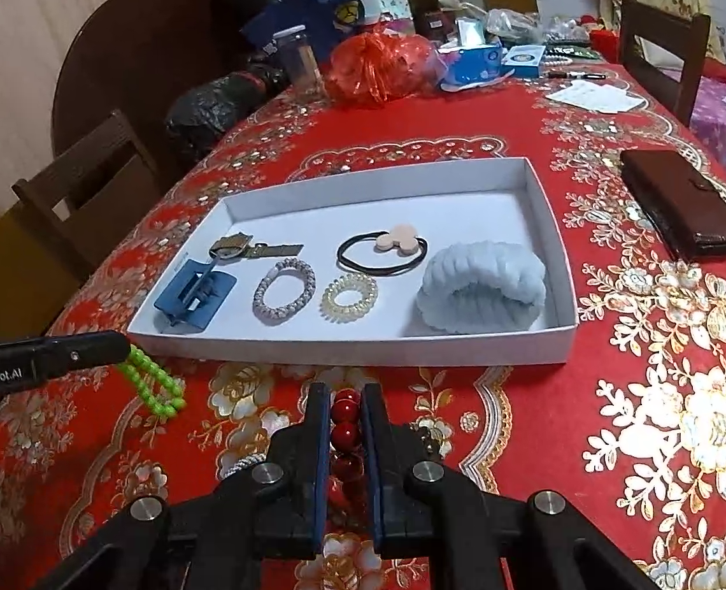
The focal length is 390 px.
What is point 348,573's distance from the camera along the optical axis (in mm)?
158

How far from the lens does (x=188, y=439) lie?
0.783 ft

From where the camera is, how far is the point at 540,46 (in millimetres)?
665

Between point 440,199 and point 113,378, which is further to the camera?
point 440,199

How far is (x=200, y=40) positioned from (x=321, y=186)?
123.2cm

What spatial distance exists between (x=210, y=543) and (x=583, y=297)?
26.6cm

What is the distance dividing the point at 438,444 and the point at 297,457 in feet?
0.446

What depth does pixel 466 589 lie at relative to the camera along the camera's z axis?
4.4 centimetres

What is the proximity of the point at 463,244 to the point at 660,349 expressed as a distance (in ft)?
0.491

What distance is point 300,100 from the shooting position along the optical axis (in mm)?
800

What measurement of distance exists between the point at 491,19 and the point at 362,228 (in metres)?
0.822

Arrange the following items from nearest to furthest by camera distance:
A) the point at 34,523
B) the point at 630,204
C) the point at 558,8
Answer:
the point at 34,523 → the point at 630,204 → the point at 558,8

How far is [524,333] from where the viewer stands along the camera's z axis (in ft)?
0.647

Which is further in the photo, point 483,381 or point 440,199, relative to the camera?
point 440,199

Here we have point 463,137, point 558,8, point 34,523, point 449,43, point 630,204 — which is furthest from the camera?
point 558,8

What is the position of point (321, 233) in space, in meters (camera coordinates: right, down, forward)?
(-0.039, -0.059, 0.374)

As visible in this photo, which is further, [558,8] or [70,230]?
[558,8]

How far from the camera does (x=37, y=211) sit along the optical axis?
2.018 feet

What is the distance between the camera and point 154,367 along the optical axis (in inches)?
8.85

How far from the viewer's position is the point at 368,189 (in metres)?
0.388

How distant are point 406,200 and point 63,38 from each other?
1189mm

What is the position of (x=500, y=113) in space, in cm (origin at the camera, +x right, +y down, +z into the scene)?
(20.3, -26.2, 50.5)

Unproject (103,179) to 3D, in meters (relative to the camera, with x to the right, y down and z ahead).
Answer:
(-0.678, -0.307, 0.840)
